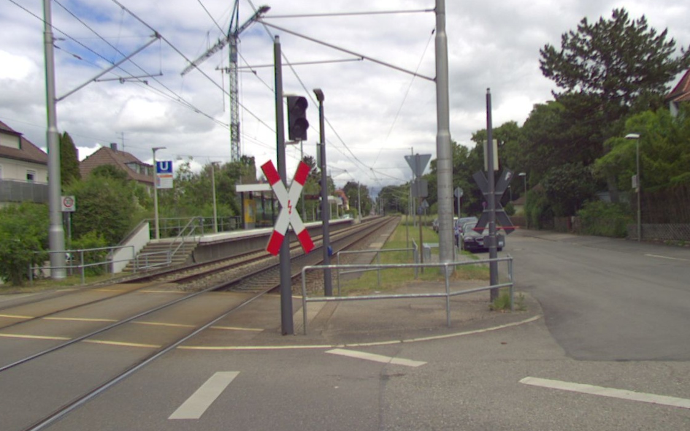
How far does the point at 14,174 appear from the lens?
1776 inches

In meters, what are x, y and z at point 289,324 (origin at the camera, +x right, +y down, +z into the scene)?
(-0.84, 1.63, 9.44)

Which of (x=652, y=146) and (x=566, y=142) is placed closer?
(x=652, y=146)

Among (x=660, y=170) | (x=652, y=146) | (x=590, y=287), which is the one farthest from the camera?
(x=652, y=146)

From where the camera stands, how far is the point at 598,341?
7.48 m

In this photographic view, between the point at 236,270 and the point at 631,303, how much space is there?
50.6ft

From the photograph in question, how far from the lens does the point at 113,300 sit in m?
13.3

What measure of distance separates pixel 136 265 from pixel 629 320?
16464 millimetres

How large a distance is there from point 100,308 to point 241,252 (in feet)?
75.5

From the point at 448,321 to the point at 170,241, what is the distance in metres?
20.5

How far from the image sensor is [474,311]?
1083 centimetres

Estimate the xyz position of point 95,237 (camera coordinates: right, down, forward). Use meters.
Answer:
(-9.51, 0.83, 23.86)

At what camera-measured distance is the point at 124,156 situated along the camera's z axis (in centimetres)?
7479

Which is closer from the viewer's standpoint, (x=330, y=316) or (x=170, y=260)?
(x=330, y=316)

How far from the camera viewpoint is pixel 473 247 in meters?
28.7

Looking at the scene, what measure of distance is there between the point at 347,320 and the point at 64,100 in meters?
13.4

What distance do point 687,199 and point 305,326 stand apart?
2129 centimetres

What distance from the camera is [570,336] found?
306 inches

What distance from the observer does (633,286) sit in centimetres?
1374

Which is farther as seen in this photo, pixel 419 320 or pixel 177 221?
pixel 177 221

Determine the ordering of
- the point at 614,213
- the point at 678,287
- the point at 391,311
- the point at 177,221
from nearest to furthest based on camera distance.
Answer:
the point at 391,311 → the point at 678,287 → the point at 177,221 → the point at 614,213

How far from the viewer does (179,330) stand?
912cm

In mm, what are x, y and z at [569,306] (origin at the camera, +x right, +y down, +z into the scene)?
(4097, 1611, 10948)
